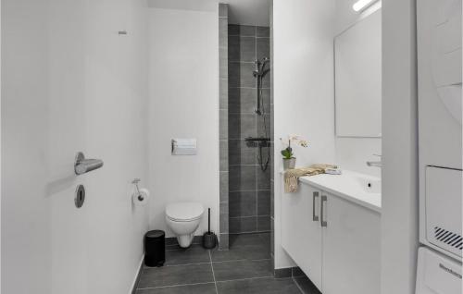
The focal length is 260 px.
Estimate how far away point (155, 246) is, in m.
2.510
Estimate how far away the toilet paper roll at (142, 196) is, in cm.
217.6
